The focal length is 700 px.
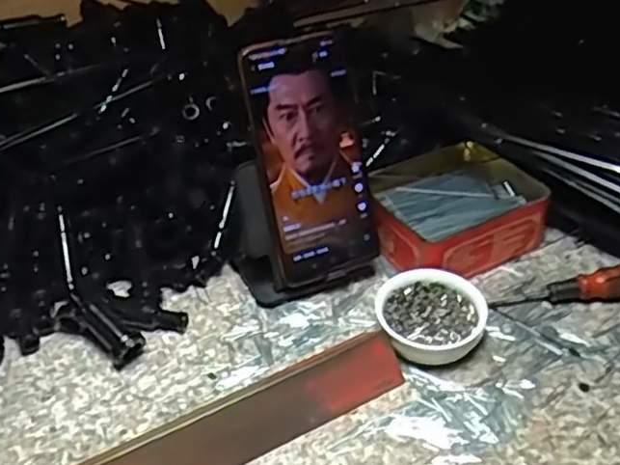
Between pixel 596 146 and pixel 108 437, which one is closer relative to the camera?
pixel 108 437

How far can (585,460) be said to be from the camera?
40.4cm

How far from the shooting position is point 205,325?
1.631ft

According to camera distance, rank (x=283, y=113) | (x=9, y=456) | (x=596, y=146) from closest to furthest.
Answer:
(x=9, y=456)
(x=283, y=113)
(x=596, y=146)

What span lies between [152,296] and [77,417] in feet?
0.344

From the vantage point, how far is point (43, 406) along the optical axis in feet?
1.455

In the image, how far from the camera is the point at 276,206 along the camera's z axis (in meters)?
0.487

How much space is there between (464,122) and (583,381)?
23.3cm

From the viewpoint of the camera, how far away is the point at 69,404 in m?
0.445

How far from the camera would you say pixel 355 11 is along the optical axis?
742mm

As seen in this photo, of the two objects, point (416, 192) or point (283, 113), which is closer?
point (283, 113)

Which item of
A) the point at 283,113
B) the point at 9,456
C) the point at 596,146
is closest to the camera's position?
the point at 9,456

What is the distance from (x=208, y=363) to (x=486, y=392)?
18.1 centimetres

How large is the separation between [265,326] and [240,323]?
0.019m

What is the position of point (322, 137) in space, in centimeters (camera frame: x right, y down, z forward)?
(0.9, -6.6, 49.0)

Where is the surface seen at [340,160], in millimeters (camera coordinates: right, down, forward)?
(22, -51, 497)

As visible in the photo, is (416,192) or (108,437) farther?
(416,192)

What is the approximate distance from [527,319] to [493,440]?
0.357ft

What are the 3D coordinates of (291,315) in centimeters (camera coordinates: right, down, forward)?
(-1.3, 6.0, 50.1)

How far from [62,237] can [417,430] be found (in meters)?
0.298

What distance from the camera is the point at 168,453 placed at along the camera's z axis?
0.392 metres

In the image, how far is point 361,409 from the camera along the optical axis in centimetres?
43.5

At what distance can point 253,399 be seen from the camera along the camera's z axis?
413mm
